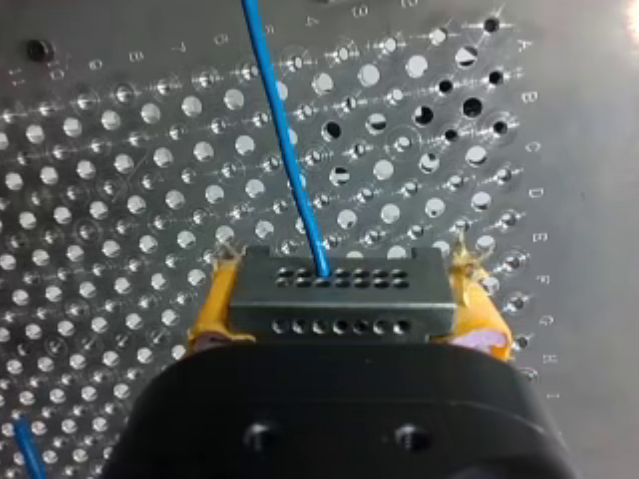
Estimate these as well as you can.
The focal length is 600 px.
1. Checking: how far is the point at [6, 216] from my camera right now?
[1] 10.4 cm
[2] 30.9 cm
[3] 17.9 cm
2
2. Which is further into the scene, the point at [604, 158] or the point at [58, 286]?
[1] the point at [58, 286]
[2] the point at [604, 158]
1
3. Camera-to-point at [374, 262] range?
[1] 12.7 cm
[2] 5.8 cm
1
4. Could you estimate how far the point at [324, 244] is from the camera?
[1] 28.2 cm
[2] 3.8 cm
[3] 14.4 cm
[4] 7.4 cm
1
